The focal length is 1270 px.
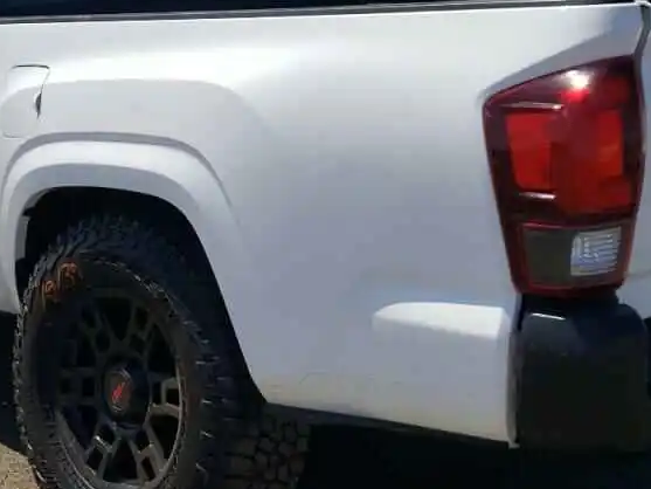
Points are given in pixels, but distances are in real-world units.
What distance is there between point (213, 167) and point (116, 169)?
14.1 inches

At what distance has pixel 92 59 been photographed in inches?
130

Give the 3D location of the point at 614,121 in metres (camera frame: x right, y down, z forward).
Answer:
(0.55, -0.24, 2.44)

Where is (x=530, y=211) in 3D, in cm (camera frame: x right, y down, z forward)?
(39, -6, 247)

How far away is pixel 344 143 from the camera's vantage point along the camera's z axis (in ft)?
8.82

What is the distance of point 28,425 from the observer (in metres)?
3.59

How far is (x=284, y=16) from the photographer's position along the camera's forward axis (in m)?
2.86

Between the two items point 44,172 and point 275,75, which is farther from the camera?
point 44,172

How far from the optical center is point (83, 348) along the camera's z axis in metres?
3.51

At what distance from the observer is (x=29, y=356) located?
3.55 m

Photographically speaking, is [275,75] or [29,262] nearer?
[275,75]

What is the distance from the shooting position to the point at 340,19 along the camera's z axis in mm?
2756

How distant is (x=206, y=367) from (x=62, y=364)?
2.16ft

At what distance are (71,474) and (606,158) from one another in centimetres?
178

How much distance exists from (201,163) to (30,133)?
720 millimetres

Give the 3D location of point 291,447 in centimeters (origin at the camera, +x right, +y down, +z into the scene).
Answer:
(-8, 50, 314)

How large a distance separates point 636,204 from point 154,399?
54.8 inches

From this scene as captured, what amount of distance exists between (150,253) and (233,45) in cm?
57

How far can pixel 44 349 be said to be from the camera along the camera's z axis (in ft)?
11.5

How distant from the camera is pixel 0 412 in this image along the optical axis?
4502 millimetres
